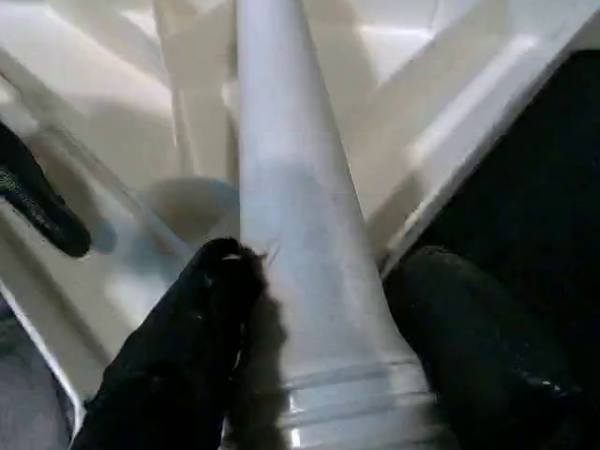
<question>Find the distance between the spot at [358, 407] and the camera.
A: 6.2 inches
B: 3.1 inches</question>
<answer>B</answer>
